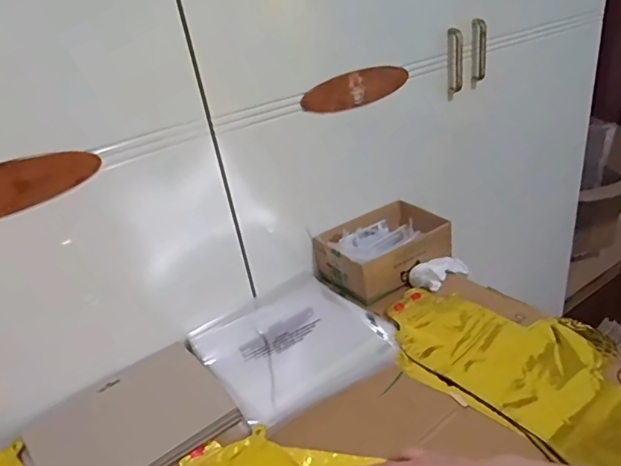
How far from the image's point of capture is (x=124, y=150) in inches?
26.22

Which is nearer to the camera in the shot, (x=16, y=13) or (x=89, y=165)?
(x=89, y=165)

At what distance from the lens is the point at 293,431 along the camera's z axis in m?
0.602

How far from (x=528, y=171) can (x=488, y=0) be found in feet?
1.497

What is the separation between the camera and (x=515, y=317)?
0.654m

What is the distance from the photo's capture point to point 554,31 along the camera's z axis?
108.3cm

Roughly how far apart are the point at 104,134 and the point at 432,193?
3.283 ft

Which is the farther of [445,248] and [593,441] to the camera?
[445,248]

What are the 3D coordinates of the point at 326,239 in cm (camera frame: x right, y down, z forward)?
(2.9, 1.1, 79.7)

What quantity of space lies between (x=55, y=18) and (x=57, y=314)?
0.352m

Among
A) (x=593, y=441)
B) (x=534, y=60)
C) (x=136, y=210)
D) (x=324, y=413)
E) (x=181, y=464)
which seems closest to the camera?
(x=593, y=441)

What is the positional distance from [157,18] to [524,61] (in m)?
0.865

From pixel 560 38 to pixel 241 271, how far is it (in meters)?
0.884

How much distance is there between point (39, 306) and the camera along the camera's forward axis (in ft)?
2.067

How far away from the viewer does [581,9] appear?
1.021m

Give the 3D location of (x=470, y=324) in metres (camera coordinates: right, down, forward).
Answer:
(0.213, 0.122, 0.645)

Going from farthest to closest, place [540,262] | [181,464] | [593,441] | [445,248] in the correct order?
[540,262], [445,248], [181,464], [593,441]

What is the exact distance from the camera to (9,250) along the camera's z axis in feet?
1.996

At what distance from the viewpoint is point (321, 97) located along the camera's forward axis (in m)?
0.734

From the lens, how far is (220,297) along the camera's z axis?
0.751 meters

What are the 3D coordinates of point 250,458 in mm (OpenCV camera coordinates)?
(-58, 231, 521)

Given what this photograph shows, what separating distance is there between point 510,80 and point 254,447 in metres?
1.059

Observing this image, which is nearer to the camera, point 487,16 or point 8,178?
point 8,178
